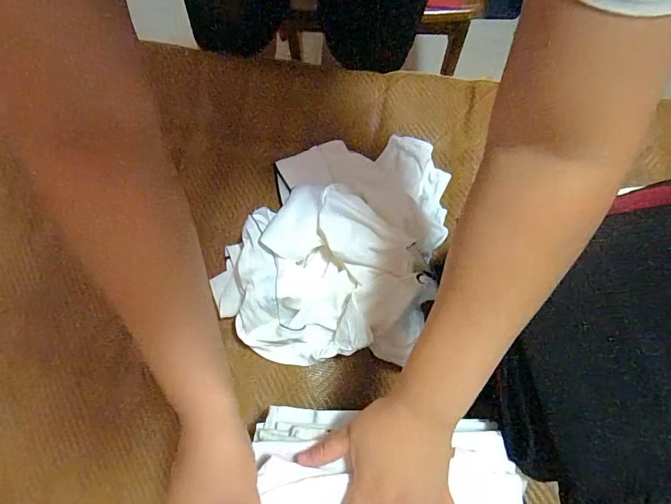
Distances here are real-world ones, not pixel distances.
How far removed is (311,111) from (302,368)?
394 mm

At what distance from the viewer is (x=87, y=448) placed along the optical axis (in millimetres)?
523

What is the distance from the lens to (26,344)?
0.566 meters

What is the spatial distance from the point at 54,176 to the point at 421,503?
2.270ft

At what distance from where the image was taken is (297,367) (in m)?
0.548

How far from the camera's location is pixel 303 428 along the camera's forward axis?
0.410 m

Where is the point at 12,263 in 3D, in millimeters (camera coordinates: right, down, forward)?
(-473, 17, 611)

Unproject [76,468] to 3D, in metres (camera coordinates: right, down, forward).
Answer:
(-0.320, 0.267, 0.515)

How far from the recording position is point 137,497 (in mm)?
498

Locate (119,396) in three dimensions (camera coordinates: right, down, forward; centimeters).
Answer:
(-28.1, 18.8, 54.3)

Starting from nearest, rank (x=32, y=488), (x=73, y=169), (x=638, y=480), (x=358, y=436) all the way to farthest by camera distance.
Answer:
(x=358, y=436)
(x=638, y=480)
(x=32, y=488)
(x=73, y=169)

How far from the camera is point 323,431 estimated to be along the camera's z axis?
0.403 meters

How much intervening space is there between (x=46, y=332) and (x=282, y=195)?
37.6 centimetres

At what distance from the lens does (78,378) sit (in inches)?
21.77

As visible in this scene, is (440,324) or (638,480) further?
(638,480)

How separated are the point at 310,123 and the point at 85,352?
1.514 feet

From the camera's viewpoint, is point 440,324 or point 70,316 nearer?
point 440,324

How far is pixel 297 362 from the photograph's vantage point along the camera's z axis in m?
0.546

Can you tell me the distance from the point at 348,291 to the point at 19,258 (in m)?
0.490

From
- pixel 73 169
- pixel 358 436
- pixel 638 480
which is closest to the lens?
pixel 358 436

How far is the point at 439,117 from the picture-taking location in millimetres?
640

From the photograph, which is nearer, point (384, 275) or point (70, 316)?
point (384, 275)

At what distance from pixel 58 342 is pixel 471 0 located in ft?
3.109
